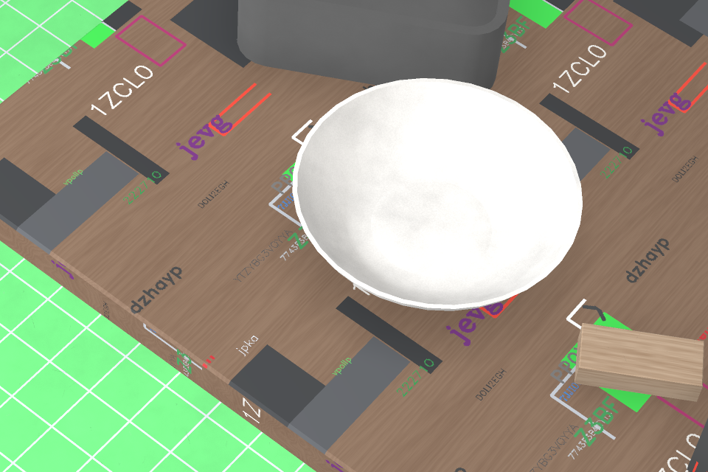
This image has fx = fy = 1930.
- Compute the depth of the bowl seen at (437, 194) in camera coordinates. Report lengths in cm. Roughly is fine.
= 126
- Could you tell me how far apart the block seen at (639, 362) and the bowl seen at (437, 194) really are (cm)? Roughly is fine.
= 18
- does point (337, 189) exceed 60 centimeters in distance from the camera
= yes
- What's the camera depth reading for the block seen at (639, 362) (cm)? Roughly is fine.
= 117
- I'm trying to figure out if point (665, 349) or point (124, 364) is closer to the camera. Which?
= point (665, 349)
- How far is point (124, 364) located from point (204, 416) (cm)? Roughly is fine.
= 11
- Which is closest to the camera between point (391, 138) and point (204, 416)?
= point (391, 138)
